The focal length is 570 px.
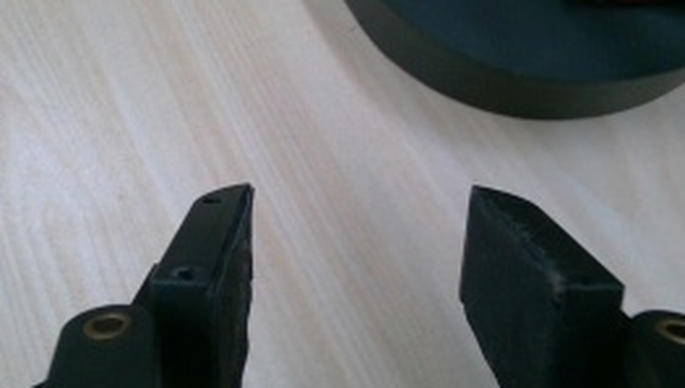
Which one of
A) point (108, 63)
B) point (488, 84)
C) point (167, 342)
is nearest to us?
point (167, 342)

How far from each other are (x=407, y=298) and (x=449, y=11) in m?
0.10

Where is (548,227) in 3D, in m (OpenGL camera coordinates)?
(0.030, -0.005, -0.087)

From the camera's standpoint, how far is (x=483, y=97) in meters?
0.18

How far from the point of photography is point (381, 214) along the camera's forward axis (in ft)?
0.61

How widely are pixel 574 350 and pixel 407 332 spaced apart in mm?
108

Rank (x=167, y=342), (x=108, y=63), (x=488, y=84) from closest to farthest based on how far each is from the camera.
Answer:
(x=167, y=342) < (x=488, y=84) < (x=108, y=63)

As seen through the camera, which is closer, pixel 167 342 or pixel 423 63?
pixel 167 342

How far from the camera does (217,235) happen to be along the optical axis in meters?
0.08

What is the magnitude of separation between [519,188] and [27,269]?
0.17 metres

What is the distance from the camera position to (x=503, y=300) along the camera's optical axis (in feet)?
0.28

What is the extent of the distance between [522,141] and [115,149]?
138mm

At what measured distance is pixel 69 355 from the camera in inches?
2.42

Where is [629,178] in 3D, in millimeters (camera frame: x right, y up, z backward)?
(92, 5, -190)

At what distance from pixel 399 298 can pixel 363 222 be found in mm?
27

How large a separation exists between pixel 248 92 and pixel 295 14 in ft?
0.11

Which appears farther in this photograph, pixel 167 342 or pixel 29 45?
pixel 29 45

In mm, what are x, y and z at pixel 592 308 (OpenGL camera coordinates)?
(30, -14, -71)

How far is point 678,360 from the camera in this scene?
0.06 m

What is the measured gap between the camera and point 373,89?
196 millimetres

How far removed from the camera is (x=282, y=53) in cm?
19.9

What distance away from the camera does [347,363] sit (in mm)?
175
